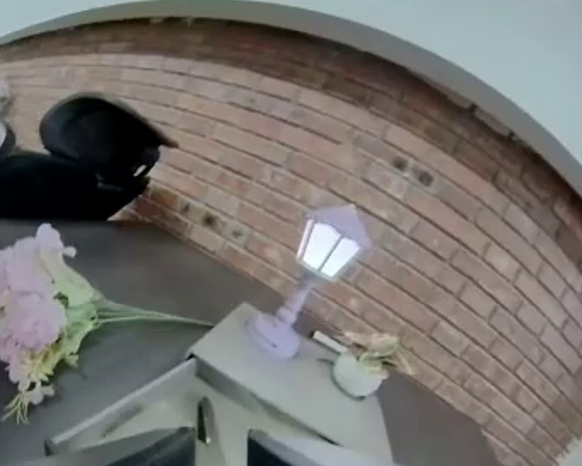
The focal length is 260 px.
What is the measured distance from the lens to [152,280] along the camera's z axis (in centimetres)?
40.2

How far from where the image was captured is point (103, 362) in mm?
177

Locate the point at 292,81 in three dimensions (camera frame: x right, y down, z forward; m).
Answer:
(0.020, -0.421, 0.719)

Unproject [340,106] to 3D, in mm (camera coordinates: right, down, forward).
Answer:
(136, -331, 698)

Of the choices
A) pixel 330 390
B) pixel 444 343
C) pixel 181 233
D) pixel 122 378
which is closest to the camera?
pixel 122 378

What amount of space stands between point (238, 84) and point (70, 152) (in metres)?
0.515

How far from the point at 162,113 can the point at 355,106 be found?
1.895 feet

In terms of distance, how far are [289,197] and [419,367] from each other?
575mm

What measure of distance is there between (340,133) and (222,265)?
463 millimetres

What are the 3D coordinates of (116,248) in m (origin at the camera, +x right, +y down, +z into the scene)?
(-0.348, 0.015, 0.450)

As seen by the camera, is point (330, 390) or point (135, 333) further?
point (330, 390)

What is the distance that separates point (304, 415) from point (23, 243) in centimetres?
31.6

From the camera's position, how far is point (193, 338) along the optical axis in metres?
0.301

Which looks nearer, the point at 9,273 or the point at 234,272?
the point at 9,273

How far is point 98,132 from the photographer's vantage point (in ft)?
1.387

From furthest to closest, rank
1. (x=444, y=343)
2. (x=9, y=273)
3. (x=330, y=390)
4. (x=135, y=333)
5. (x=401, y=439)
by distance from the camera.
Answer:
1. (x=444, y=343)
2. (x=401, y=439)
3. (x=330, y=390)
4. (x=135, y=333)
5. (x=9, y=273)

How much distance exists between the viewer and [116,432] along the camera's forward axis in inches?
4.75

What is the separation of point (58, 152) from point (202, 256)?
1.388 ft

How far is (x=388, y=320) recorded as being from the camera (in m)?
0.656

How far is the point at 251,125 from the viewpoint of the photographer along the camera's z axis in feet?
2.407

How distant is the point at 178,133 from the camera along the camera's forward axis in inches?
30.26

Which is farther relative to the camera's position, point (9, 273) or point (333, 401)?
point (333, 401)

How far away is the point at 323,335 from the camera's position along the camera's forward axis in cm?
53.8
